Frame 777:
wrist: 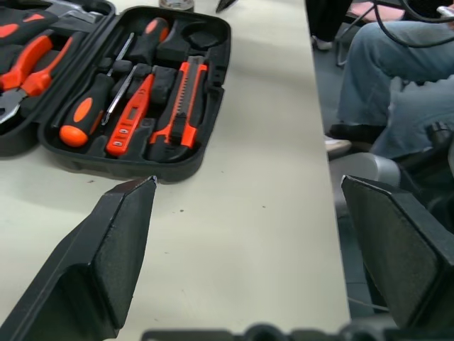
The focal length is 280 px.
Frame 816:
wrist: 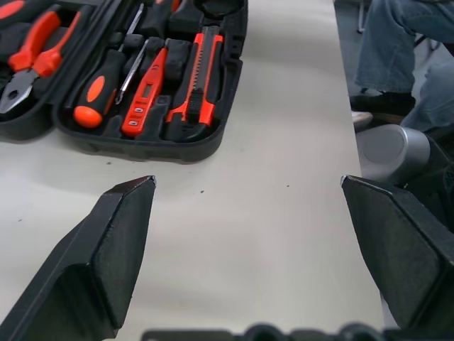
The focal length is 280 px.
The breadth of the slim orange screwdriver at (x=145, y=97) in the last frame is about 0.018 m.
